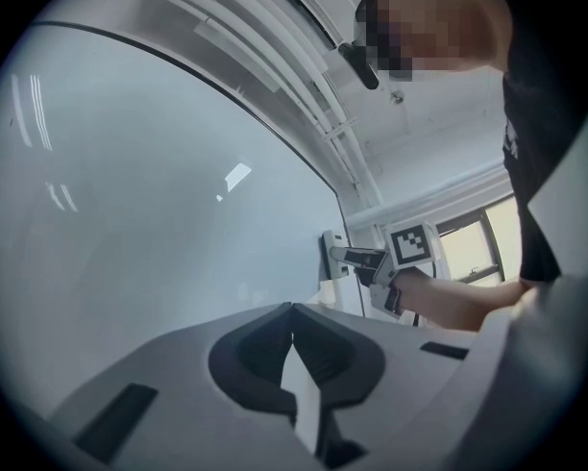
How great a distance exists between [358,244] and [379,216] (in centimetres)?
65.1

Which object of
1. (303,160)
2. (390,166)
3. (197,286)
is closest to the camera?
(197,286)

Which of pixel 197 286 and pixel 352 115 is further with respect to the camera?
pixel 352 115

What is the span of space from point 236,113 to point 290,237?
27.3cm

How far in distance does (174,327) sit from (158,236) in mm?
77

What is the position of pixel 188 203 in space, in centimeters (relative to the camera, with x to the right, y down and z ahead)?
(-10.7, -3.2, 12.6)

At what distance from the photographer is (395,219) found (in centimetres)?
182.1

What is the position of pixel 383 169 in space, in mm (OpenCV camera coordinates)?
(1409, -1023, 1941)

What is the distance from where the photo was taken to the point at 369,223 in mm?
1797

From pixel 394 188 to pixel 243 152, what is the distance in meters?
2.279

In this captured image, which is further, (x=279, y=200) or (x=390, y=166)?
(x=390, y=166)

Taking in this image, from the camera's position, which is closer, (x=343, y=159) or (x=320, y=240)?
(x=320, y=240)

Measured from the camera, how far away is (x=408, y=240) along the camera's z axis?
0.620ft

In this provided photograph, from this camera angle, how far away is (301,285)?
235mm

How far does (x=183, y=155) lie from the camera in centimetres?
13.0

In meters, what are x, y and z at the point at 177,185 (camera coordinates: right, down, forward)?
(-0.119, -0.051, 0.119)

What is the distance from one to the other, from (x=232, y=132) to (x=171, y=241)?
209 millimetres

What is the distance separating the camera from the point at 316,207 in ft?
1.277

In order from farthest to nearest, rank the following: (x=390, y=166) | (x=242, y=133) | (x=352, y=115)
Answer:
(x=390, y=166) > (x=352, y=115) > (x=242, y=133)

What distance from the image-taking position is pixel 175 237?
109mm

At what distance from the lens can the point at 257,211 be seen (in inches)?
8.06

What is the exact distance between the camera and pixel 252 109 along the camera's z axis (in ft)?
2.848

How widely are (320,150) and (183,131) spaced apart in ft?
7.579
